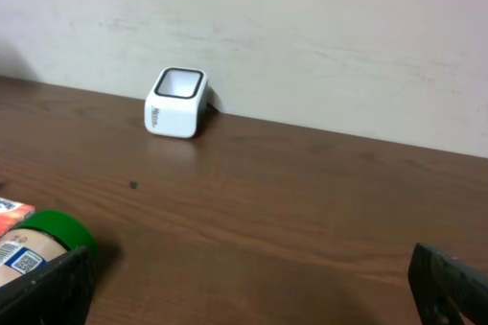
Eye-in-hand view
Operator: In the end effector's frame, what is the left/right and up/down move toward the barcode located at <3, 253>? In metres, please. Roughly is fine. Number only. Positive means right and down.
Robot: (-0.17, 0.07)
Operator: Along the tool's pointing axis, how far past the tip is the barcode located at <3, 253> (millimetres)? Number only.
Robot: 92
